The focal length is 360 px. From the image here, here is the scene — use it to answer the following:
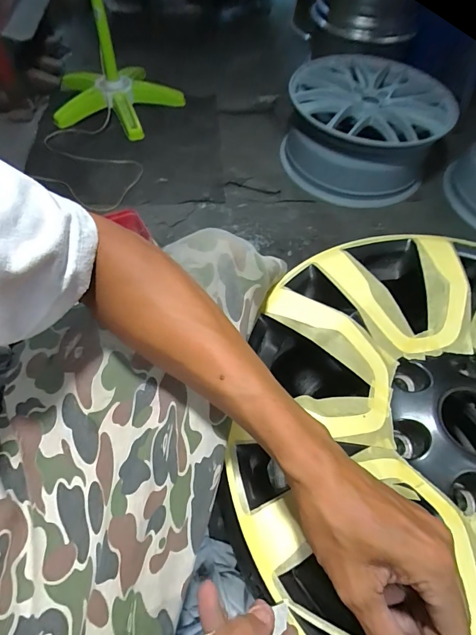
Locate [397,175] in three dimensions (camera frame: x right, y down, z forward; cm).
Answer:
(44.4, -39.5, 100.0)

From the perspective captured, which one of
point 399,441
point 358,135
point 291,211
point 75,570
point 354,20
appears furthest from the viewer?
point 354,20

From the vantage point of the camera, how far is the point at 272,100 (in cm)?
137.2

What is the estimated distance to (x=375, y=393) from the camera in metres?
0.368

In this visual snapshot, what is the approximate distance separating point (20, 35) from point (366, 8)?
46.44 inches

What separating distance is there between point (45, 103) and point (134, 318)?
160.7cm

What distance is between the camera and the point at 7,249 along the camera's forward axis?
8.06 inches

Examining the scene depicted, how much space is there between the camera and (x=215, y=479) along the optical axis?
285mm

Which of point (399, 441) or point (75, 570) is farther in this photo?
point (399, 441)

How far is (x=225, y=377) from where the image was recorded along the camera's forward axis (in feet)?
0.832

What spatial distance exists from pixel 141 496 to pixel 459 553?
0.839 feet

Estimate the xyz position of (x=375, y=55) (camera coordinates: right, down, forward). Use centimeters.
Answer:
(44.8, -85.4, 117.1)

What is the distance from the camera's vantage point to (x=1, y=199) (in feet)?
0.681

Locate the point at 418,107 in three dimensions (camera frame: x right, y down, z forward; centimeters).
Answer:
(49.0, -57.1, 97.8)

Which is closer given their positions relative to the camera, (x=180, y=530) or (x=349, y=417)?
(x=180, y=530)

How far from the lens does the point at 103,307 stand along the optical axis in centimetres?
27.7

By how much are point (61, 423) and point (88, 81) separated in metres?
1.541

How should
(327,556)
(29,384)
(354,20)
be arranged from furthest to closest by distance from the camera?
(354,20), (29,384), (327,556)

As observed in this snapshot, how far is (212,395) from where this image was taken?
262mm

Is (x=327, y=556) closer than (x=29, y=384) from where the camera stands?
Yes

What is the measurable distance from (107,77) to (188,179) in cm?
80.8

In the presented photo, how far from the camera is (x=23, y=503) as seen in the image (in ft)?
0.962

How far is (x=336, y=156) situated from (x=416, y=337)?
0.788m
